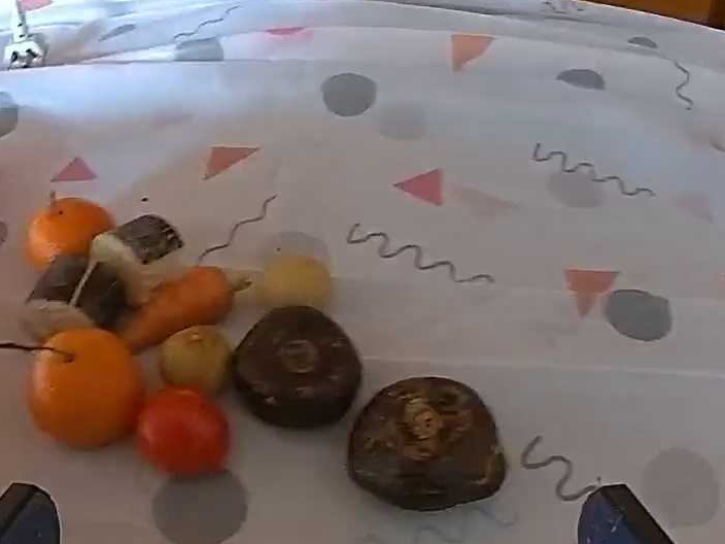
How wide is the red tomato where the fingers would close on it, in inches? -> about 1.2 inches
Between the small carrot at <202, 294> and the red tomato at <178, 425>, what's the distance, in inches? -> about 2.4 inches
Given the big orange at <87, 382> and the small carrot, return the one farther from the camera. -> the small carrot
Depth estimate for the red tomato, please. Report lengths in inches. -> about 7.6 inches
